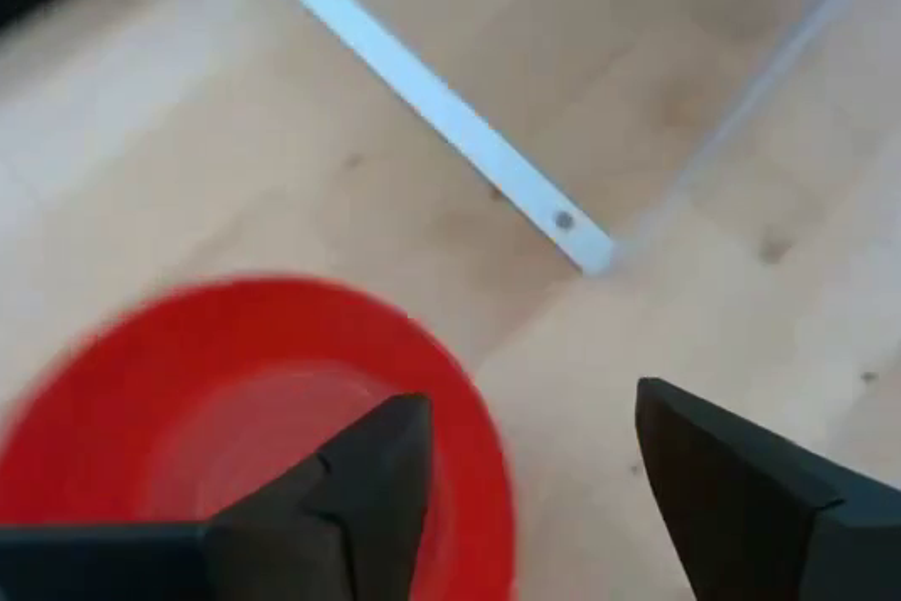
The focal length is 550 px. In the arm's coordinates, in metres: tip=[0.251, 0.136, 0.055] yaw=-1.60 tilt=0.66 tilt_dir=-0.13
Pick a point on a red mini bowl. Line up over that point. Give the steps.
Red mini bowl: at (239, 414)
Where the gripper would land: (497, 426)
Gap right in the image ≈ -0.074 m
Gap up in the image ≈ 0.002 m
Image right, in the arm's axes = (cos(yaw), sin(yaw)) = (cos(-1.60), sin(-1.60)) = (-0.029, -1.000)
Image up, in the arm's axes = (-sin(yaw), cos(yaw)) = (1.000, -0.029)
Move = gap right × image right + gap up × image up = -0.074 × (-0.029, -1.000) + 0.002 × (1.000, -0.029) = (0.004, 0.074) m
Target = tip + move = (0.251, 0.136) + (0.004, 0.074) = (0.255, 0.210) m
Length of the move = √(0.004² + 0.074²) = 0.074 m
Lined up before the move (within 0.02 m)? 0.074 ≥ 0.02, so no
